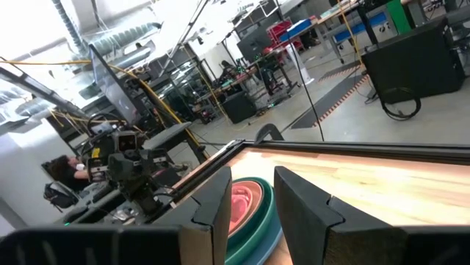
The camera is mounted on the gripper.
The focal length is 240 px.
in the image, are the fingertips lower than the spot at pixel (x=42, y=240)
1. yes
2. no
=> 2.
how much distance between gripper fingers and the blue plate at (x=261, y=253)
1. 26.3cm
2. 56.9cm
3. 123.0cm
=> 1.
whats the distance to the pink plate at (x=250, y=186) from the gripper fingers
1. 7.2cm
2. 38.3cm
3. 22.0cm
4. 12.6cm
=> 2.
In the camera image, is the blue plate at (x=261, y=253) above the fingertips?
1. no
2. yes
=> 1.
